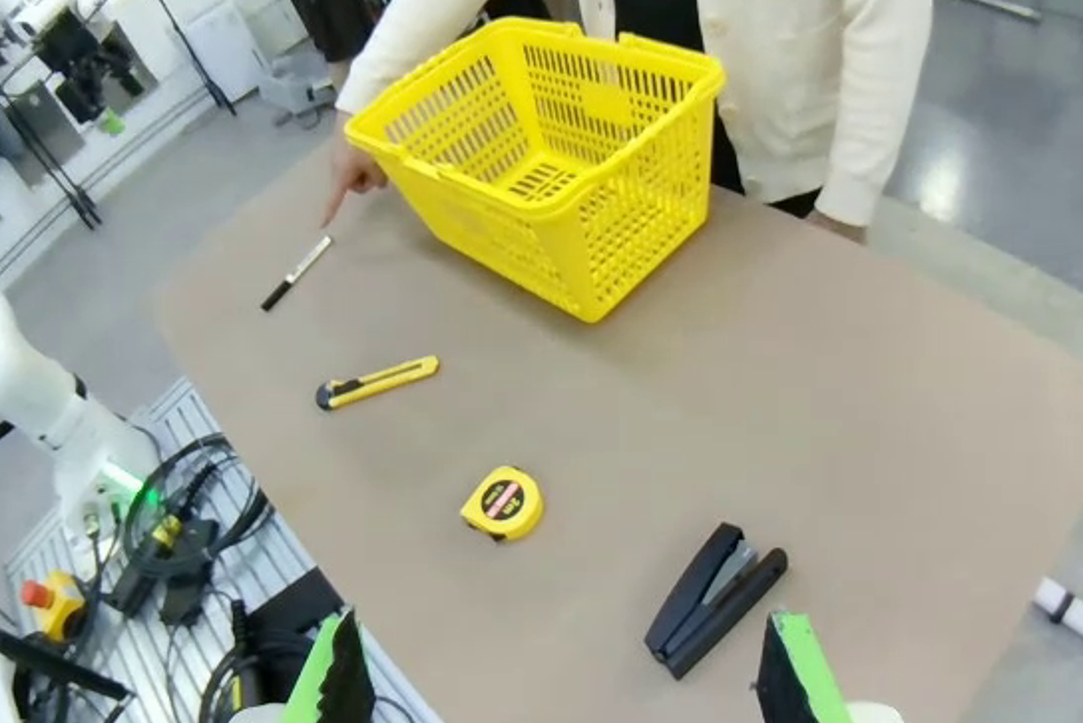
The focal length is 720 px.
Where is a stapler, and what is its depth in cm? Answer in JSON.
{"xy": [725, 578], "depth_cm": 51.2}
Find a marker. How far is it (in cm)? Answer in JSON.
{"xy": [297, 273], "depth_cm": 92.0}
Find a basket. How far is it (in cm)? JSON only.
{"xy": [548, 148], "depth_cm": 89.4}
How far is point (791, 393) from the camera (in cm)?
61.1
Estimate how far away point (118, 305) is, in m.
2.908
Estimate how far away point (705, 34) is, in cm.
72.7
